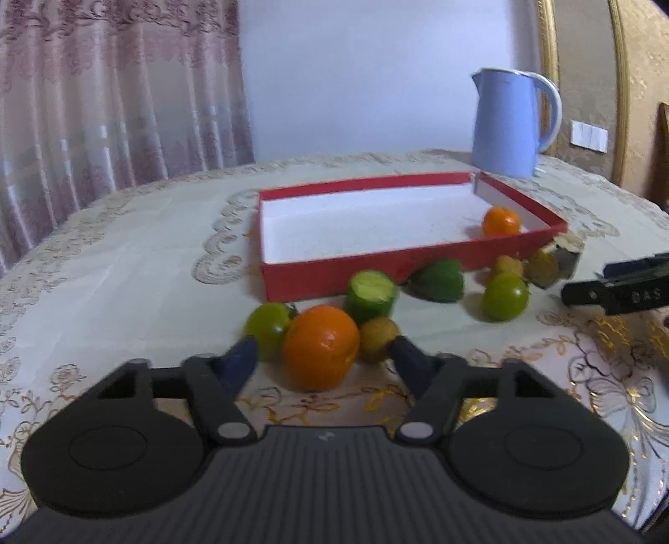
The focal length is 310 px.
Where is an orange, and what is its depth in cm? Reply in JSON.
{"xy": [321, 342], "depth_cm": 13.7}
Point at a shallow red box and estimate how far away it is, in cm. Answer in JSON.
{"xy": [321, 233], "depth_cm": 32.7}
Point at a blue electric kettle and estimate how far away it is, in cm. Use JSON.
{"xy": [507, 140], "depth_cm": 52.0}
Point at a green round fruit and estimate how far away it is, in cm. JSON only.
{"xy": [507, 293], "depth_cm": 18.5}
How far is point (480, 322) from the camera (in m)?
0.20
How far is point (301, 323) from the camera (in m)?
0.14
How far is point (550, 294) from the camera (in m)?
0.21
